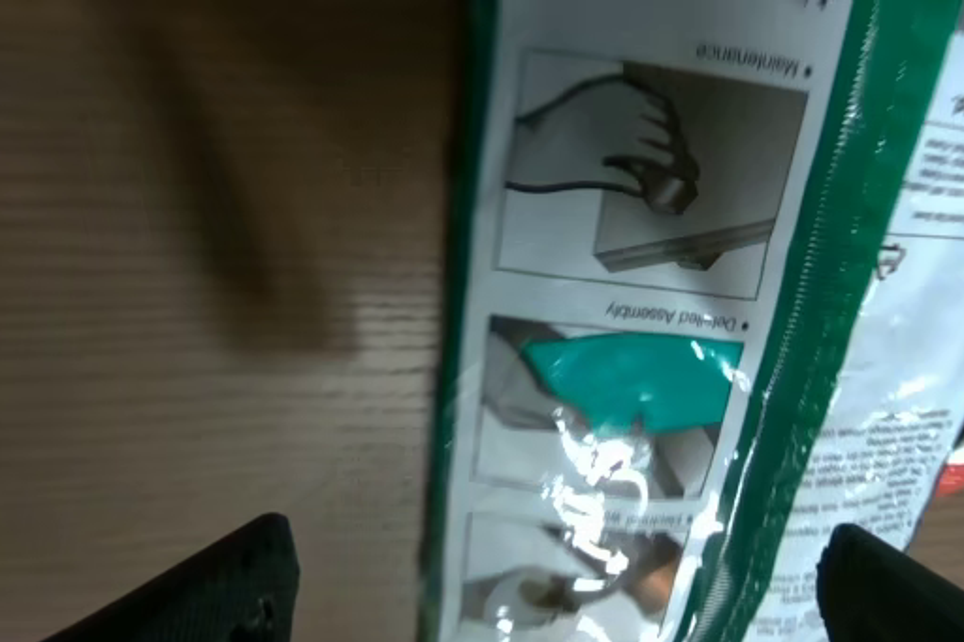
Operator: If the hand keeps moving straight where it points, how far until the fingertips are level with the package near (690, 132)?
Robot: 0.043 metres
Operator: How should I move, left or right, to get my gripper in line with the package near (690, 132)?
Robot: Right
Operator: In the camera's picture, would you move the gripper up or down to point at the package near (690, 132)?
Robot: Up
